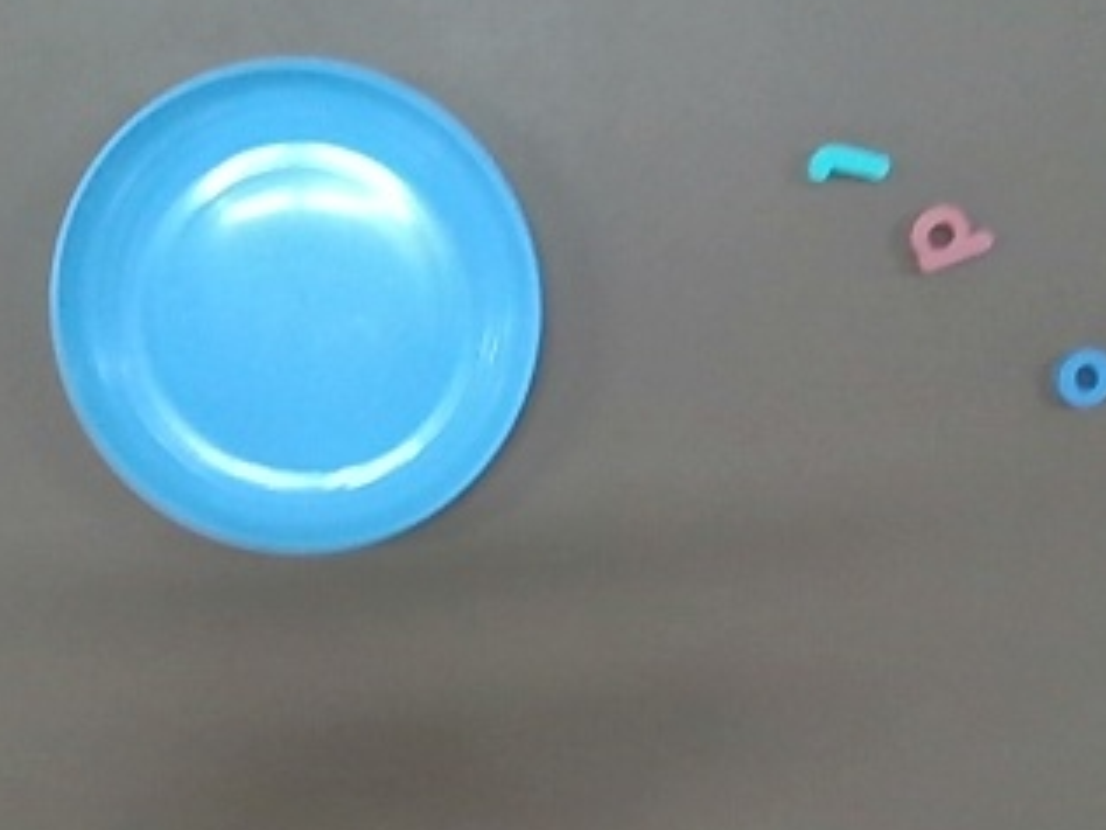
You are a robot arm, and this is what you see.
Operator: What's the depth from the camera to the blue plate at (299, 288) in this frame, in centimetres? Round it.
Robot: 57 centimetres.
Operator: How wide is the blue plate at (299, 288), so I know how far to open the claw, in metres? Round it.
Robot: 0.20 metres.
